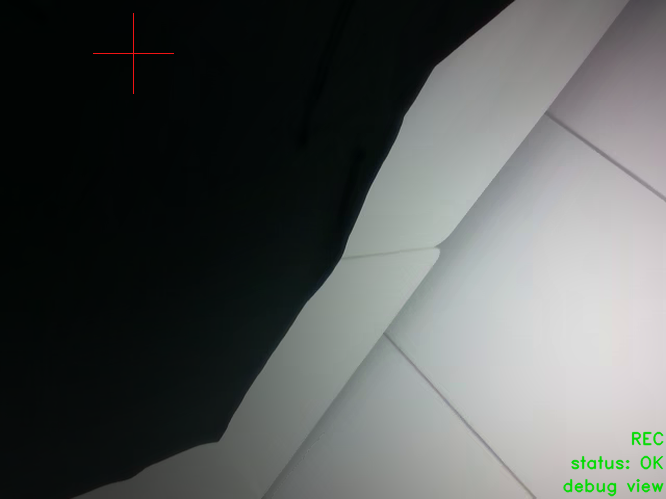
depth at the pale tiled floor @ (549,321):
82 cm
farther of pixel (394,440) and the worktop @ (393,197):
pixel (394,440)
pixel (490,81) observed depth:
61 cm
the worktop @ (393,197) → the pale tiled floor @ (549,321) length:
32 cm
